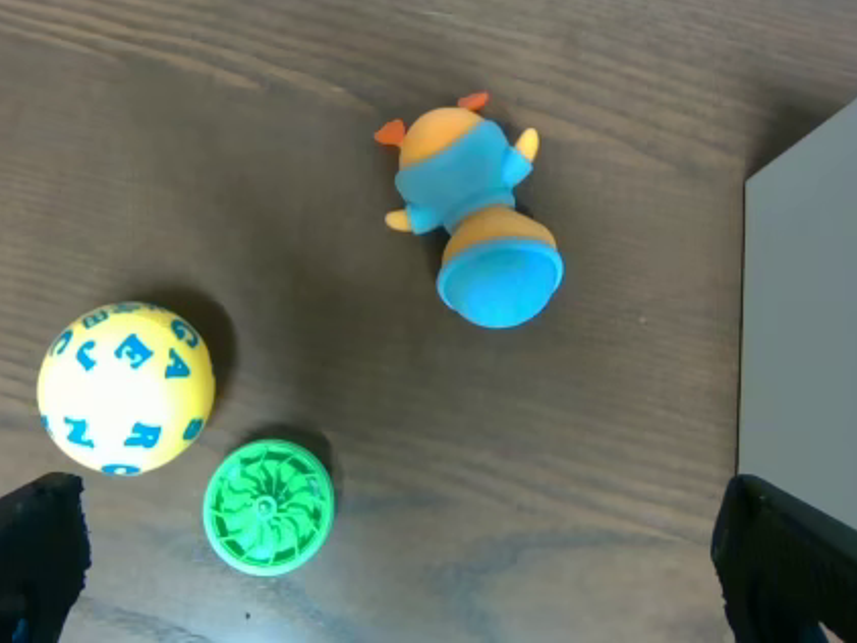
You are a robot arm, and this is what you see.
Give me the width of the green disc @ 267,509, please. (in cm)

About 5.0 cm.

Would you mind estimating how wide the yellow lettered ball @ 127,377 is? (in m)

I'd say 0.062 m.

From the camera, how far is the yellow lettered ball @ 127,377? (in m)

Estimated at 0.235 m.

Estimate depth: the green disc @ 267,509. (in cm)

That's 25.9 cm.

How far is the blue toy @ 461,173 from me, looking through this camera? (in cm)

That's 28.9 cm.

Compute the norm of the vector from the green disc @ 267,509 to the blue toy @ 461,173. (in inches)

Around 6.3 in.

